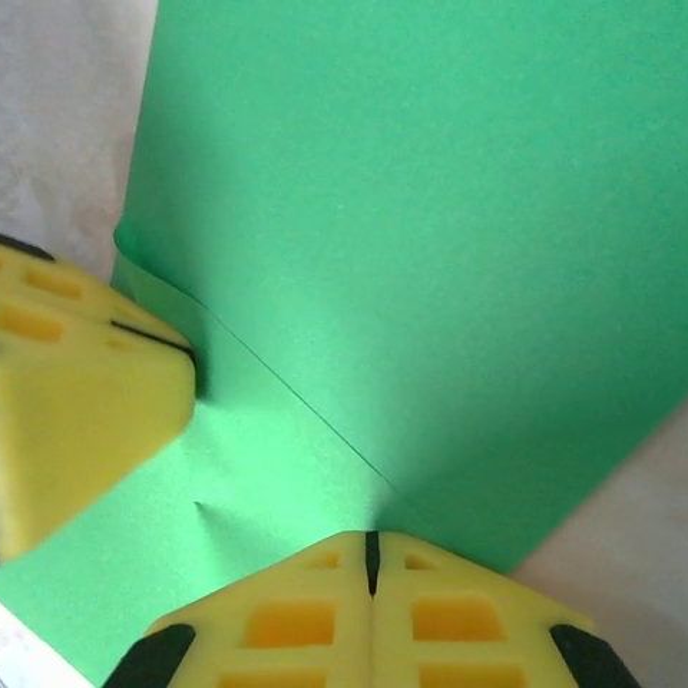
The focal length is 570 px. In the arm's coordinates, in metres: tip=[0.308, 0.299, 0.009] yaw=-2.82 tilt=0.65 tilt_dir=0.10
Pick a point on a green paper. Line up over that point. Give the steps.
Green paper: at (518, 215)
Spot straight below the gripper: (382, 557)
Offset right in the image ≈ 0.019 m
Offset up in the image ≈ 0.058 m
Image right, in the arm's axes = (cos(yaw), sin(yaw)) = (cos(-2.82), sin(-2.82)) = (-0.949, -0.316)
Image up, in the arm's axes = (-sin(yaw), cos(yaw)) = (0.316, -0.949)
Move = offset right * image right + offset up * image up = 0.019 * (-0.949, -0.316) + 0.058 * (0.316, -0.949) = (0.000, -0.061) m
New position = tip + move = (0.308, 0.299) + (0.000, -0.061) = (0.308, 0.238) m
Length of the move = sqrt(0.000^2 + (-0.061)^2) = 0.061 m
Lined up to begin with (within 0.02 m)? 0.061 >= 0.02, so no
